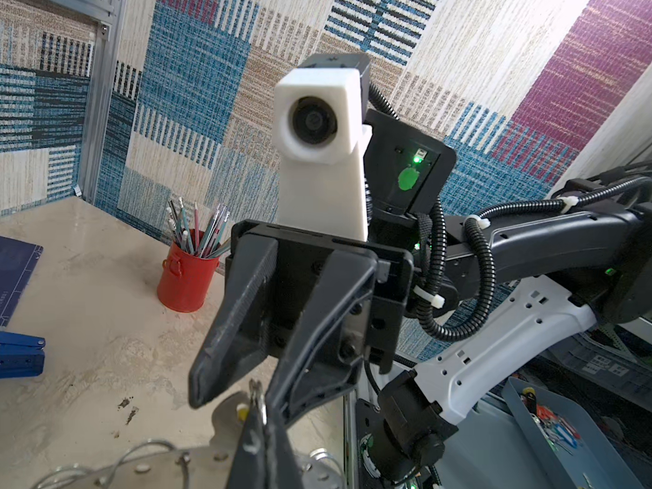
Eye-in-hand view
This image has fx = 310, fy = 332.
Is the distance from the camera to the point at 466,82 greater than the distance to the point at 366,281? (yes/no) yes
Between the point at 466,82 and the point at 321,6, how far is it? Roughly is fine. roughly 28 centimeters
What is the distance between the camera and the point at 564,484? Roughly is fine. roughly 66 centimeters
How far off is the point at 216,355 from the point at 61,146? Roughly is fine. roughly 76 centimeters
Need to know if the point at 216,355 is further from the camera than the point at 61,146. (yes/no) no
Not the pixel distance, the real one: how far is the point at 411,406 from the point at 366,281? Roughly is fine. roughly 35 centimeters
